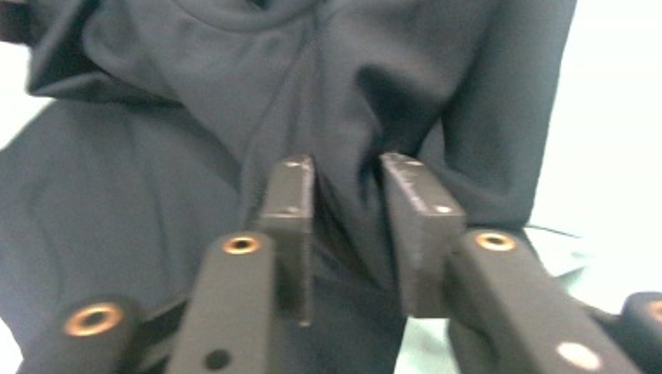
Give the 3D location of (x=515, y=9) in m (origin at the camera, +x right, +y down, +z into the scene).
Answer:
(0.050, -0.048, 0.104)

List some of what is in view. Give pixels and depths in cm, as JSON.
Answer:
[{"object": "black fabric", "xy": [214, 117], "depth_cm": 14.0}]

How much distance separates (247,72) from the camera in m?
0.129

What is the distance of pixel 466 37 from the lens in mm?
105

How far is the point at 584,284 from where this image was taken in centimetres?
11.0

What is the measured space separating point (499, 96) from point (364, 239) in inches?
2.21

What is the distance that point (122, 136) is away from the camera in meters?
0.178

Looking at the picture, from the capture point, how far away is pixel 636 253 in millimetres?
112

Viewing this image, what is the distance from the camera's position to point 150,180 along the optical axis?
0.534 ft

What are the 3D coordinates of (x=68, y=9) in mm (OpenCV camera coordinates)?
(-110, -74, 155)

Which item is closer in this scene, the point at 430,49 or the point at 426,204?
the point at 426,204

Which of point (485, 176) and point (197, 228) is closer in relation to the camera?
point (485, 176)

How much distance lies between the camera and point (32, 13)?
6.17 inches

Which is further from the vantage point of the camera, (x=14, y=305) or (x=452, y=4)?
(x=14, y=305)

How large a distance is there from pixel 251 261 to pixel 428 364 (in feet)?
0.220

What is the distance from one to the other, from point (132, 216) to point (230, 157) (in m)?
0.051

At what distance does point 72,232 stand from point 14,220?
39 millimetres

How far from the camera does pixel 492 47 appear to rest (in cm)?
10.8
